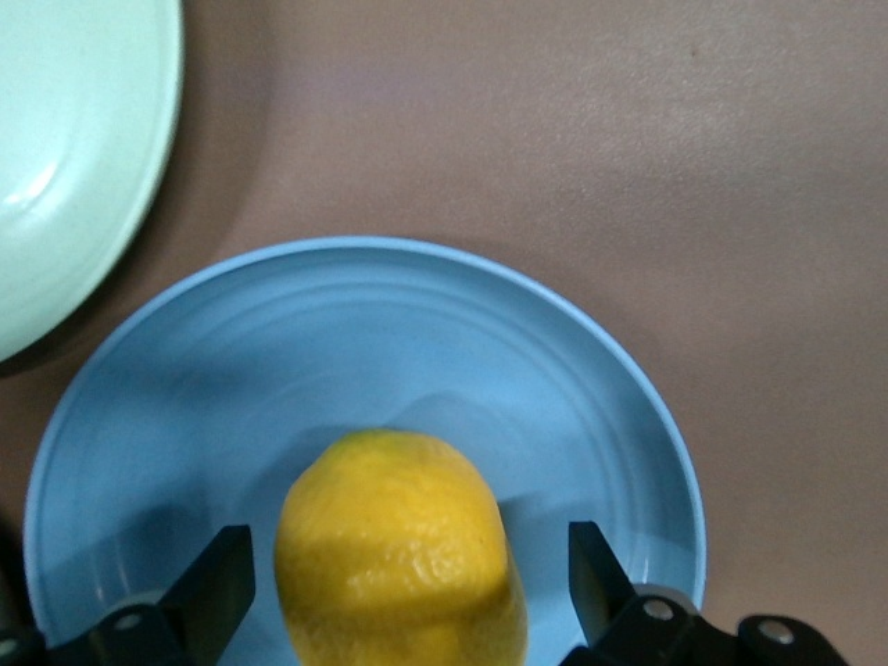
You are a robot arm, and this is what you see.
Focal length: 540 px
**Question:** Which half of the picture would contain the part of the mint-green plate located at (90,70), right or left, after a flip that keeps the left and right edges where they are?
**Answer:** left

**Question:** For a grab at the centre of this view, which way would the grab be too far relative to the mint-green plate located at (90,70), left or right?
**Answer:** right

